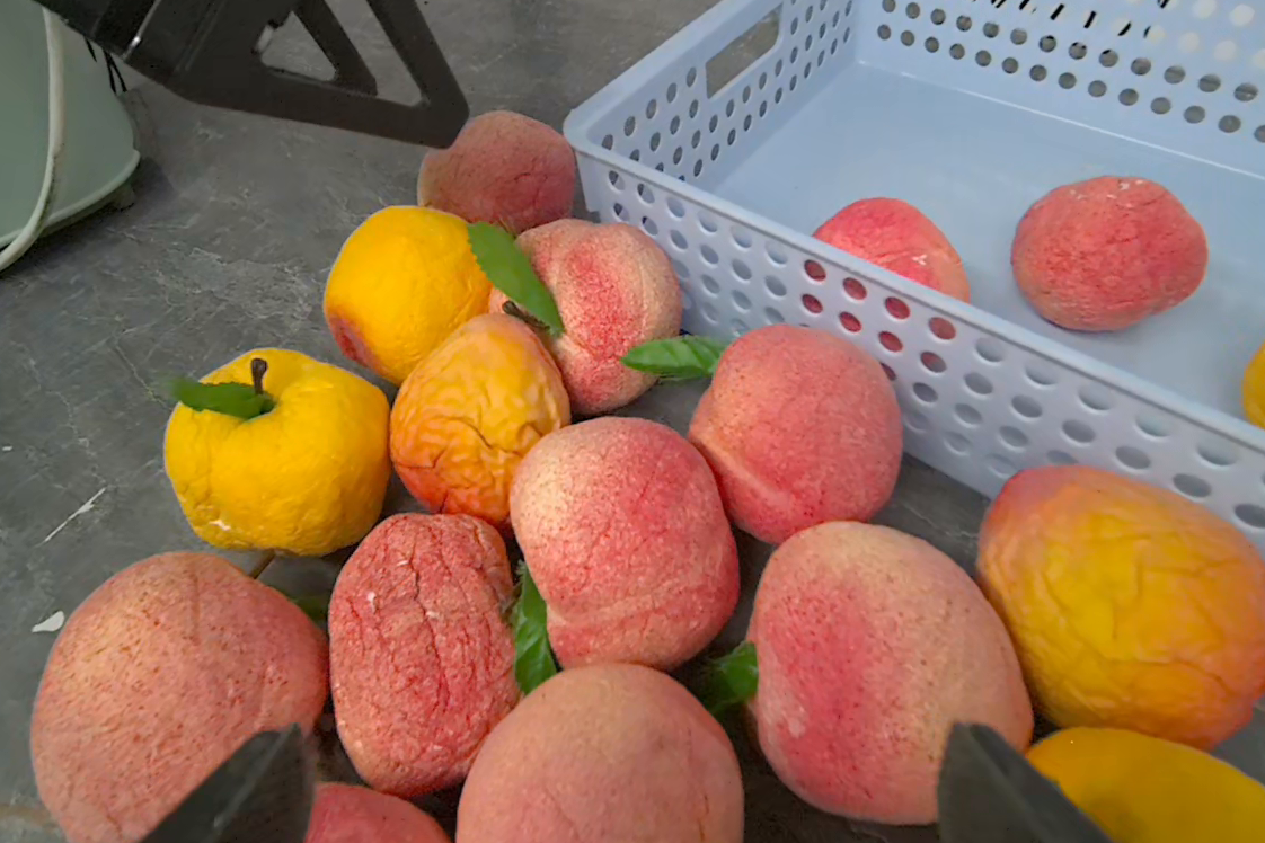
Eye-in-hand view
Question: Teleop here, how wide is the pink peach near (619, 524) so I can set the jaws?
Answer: 5.4cm

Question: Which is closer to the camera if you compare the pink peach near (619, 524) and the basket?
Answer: the pink peach

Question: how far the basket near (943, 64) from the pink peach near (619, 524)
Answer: 35.3cm

